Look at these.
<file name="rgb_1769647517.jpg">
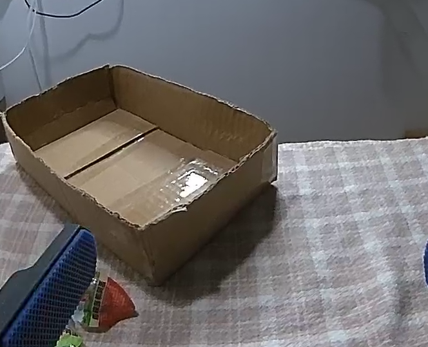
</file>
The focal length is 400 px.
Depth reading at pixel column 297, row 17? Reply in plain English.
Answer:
I'd say 73.5 centimetres.
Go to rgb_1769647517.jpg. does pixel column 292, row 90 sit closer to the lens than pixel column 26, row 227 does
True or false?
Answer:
False.
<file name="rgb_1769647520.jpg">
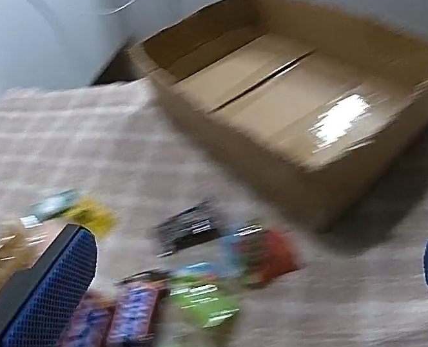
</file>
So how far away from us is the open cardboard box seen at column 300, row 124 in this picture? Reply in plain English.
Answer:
34.3 centimetres or so.
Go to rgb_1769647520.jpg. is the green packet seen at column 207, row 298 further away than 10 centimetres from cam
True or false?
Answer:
True.
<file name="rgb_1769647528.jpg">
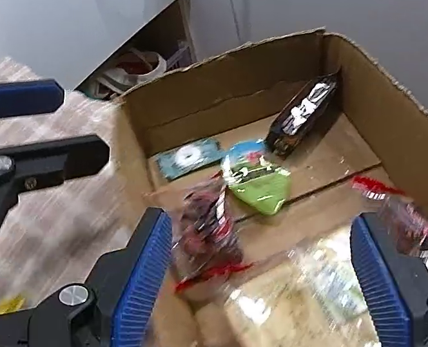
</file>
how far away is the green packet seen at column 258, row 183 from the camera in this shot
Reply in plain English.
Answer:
It's 24.2 centimetres away.
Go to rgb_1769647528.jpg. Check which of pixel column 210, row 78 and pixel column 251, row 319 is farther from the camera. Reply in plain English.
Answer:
I'd go with pixel column 210, row 78.
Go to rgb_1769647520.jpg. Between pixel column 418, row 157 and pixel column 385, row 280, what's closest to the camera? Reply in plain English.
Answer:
Pixel column 385, row 280, by the look of it.
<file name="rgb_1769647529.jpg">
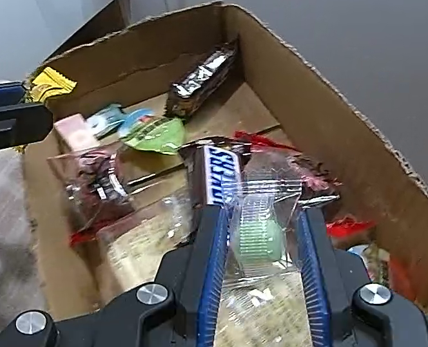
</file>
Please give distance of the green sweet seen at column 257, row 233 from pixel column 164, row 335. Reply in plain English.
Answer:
It's about 6.6 centimetres.
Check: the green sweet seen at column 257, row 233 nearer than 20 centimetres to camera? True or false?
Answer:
True.
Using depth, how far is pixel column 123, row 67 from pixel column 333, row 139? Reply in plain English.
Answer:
Estimated: 16.7 centimetres.
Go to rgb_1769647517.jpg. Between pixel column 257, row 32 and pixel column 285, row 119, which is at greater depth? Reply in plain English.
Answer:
Pixel column 285, row 119, it's more distant.
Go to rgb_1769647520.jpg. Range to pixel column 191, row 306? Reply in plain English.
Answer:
That's 22.8 centimetres.
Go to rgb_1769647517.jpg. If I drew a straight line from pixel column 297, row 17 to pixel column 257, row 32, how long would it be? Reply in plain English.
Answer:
They're about 8.6 centimetres apart.
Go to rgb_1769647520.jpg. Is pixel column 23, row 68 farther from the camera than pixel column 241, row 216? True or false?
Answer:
True.
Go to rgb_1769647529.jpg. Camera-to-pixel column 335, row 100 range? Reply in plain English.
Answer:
Roughly 21.1 centimetres from the viewpoint.
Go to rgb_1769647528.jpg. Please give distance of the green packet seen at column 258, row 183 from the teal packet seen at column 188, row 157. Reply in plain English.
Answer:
Best guess: 6.4 centimetres.
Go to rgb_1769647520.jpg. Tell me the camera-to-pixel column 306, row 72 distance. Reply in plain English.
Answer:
Roughly 39.1 centimetres.
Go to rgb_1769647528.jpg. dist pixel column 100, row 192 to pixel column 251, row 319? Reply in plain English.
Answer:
About 16.0 centimetres, straight-line.
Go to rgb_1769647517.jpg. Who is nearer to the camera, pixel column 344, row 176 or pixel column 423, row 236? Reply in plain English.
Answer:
I'd say pixel column 423, row 236.
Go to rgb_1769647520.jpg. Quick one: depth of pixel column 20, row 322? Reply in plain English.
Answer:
Around 7.3 centimetres.
